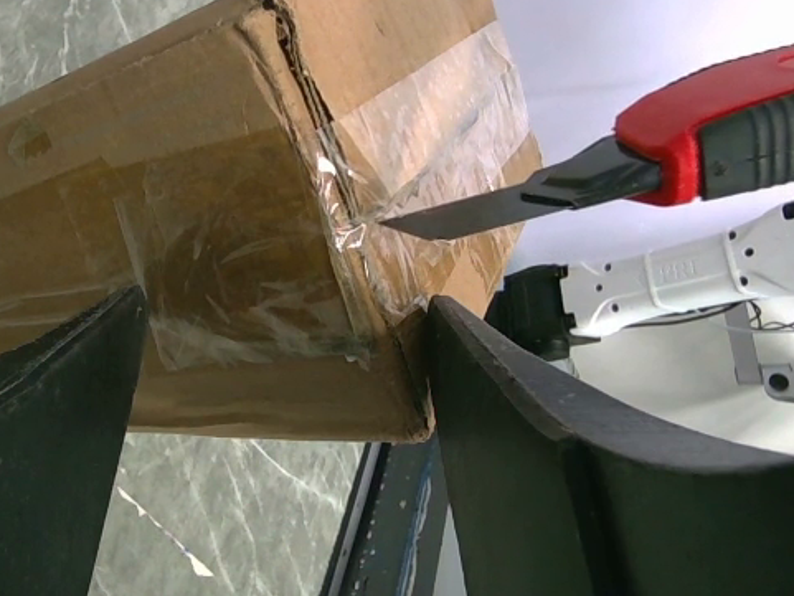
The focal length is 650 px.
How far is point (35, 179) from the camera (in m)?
0.152
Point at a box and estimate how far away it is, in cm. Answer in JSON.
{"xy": [218, 167], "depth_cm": 12.6}
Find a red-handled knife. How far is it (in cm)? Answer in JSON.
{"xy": [746, 126], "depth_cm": 10.1}
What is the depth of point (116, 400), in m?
0.130
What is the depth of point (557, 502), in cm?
6.9
